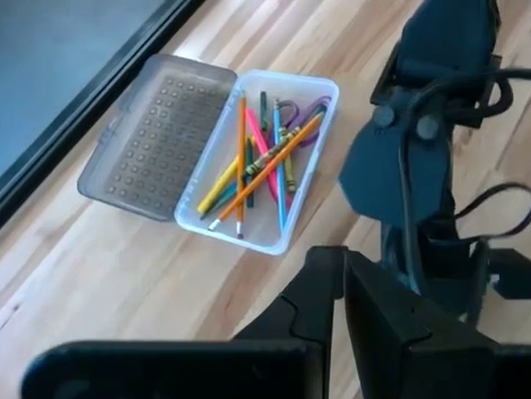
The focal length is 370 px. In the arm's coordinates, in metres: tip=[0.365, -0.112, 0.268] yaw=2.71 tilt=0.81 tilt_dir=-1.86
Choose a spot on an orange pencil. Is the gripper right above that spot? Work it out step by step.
Orange pencil: pixel (310, 128)
Spot straight below the gripper: (361, 346)
Offset right in the picture ≈ -0.044 m
Offset up in the picture ≈ 0.237 m
Picture right, in the arm's axes = (cos(yaw), sin(yaw)) = (cos(2.71), sin(2.71)) = (-0.908, 0.418)
Picture up, in the arm's axes = (-sin(yaw), cos(yaw)) = (-0.418, -0.908)
Move = offset right × picture right + offset up × picture up = -0.044 × (-0.908, 0.418) + 0.237 × (-0.418, -0.908) = (-0.059, -0.234) m
Goal = tip + move = (0.365, -0.112) + (-0.059, -0.234) = (0.306, -0.346) m
Distance to move = √((-0.059)² + (-0.234)²) = 0.241 m
Lined up (within 0.02 m)? 0.241 ≥ 0.02, so no
